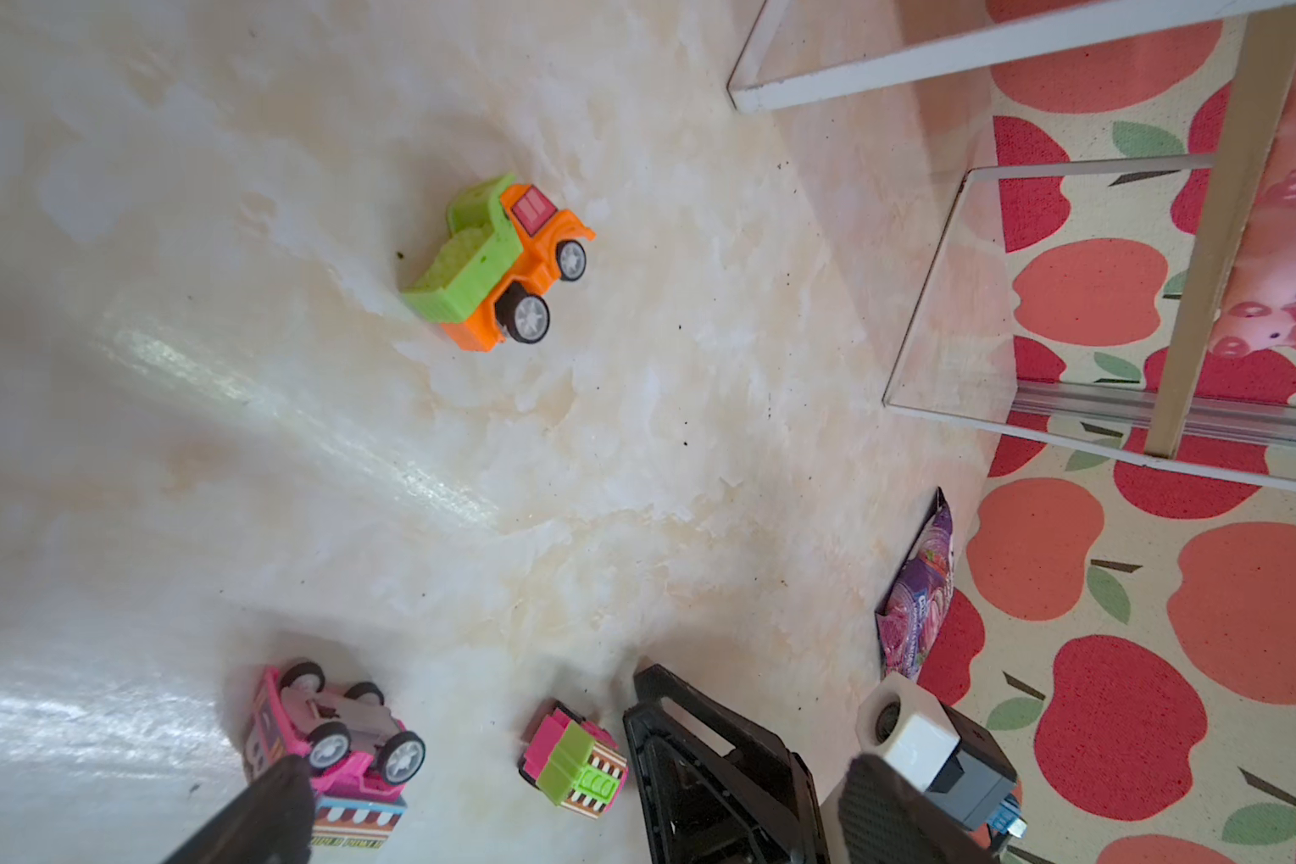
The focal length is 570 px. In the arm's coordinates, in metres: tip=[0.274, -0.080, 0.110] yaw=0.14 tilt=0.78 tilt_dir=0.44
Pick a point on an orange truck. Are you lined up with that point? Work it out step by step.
Orange truck: pixel (511, 248)
Spot straight below the gripper: (335, 576)
Error right in the picture ≈ 0.045 m
Error up in the picture ≈ 0.085 m
Picture right, in the arm's axes = (cos(yaw), sin(yaw)) = (cos(0.14), sin(0.14)) = (0.990, 0.140)
Picture up, in the arm's axes = (-sin(yaw), cos(yaw)) = (-0.140, 0.990)
Move = error right × picture right + error up × picture up = 0.045 × (0.990, 0.140) + 0.085 × (-0.140, 0.990) = (0.033, 0.090) m
Goal = tip + move = (0.274, -0.080) + (0.033, 0.090) = (0.307, 0.010) m
Distance to move = √(0.033² + 0.090²) = 0.096 m
Lined up (within 0.02 m)? 0.096 ≥ 0.02, so no
